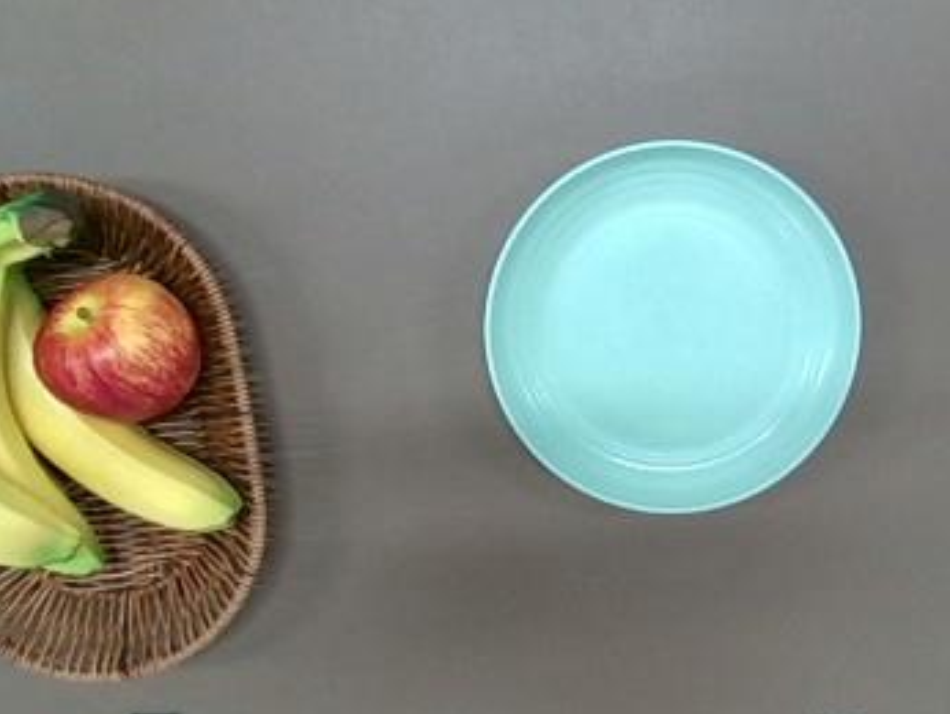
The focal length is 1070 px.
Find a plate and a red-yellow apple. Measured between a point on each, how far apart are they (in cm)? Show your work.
Plate: pixel (674, 297), depth ≈ 57.6 cm
Red-yellow apple: pixel (116, 347), depth ≈ 52.2 cm
Offset in the image plane ≈ 28.0 cm
Depth offset = 57.6 − 52.2 = 5.4 cm
Straight-line distance = √(offset in the image plane² + depth offset²) = √(28.0² + 5.4²) = 28.5 cm
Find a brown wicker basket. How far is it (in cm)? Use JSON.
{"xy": [166, 589], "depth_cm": 60.2}
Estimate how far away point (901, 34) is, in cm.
55.7
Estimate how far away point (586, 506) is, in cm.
60.0
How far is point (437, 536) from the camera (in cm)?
60.5
